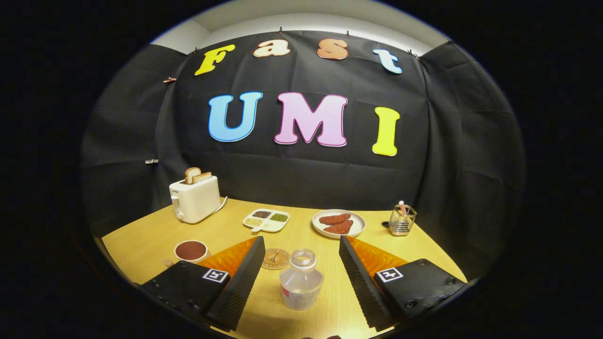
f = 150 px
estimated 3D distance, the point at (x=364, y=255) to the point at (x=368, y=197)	703 mm
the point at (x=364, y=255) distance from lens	100 mm
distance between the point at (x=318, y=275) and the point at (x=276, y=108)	735 mm
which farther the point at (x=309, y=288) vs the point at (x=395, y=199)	The point at (x=395, y=199)
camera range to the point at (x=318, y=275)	168 mm
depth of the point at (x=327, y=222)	554 mm
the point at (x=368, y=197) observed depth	744 mm
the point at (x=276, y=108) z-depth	663 mm
